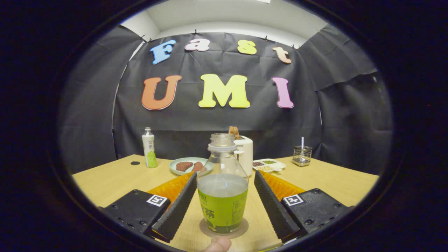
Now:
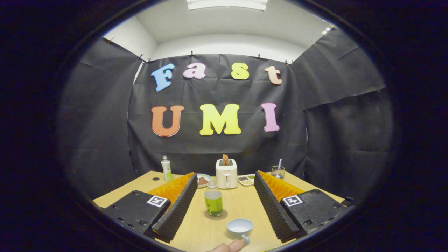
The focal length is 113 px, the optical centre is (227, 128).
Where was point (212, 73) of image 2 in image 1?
[217, 47]
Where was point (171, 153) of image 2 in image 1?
[160, 130]
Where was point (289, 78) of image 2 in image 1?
[298, 61]
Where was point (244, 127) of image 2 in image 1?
[253, 100]
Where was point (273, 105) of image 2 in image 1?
[285, 80]
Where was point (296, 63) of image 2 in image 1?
[304, 47]
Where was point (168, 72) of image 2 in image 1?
[168, 47]
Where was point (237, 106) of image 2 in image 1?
[244, 78]
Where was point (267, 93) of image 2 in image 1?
[277, 70]
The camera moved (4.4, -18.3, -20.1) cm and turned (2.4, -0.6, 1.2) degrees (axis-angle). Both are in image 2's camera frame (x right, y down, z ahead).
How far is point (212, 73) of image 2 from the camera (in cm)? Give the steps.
Match in image 1: (217, 47)
Lens distortion: too large to triangulate
Depth: about 99.1 cm
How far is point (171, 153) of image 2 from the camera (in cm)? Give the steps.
Match in image 1: (160, 130)
Lens distortion: too large to triangulate
Depth: about 83.8 cm
